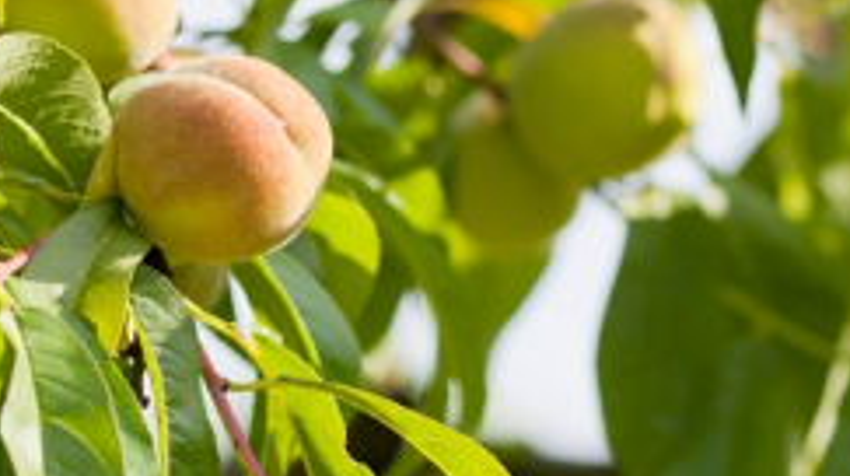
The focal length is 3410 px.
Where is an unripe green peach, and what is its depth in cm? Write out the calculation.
Location: (215, 159)
Endpoints: (92, 183), (327, 138)
Size in the image = √((327 − 92)² + (183 − 138)²) = 239 px
Actual size ≈ 5.0 cm
Depth = focal length × actual size ÷ size in the image = 3410 × 5.0 ÷ 239 = 71.3 cm
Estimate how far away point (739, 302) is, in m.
1.03
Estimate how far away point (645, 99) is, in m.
1.01
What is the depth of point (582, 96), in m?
1.01
